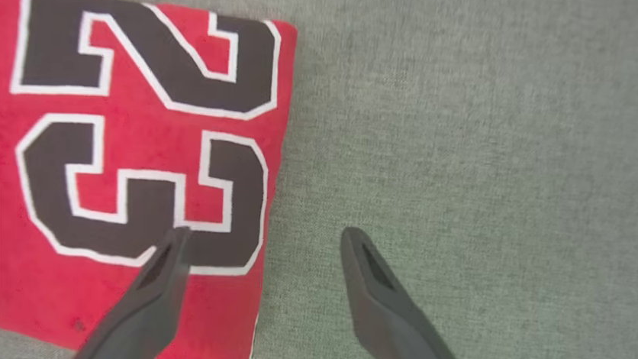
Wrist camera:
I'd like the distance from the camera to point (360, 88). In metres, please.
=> 0.157 m
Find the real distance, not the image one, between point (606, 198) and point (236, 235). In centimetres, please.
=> 14.4 cm
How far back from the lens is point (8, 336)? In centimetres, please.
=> 14.6 cm
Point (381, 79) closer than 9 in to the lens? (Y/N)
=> Y
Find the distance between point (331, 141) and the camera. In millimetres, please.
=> 154 mm
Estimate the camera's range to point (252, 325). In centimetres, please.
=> 12.2 cm
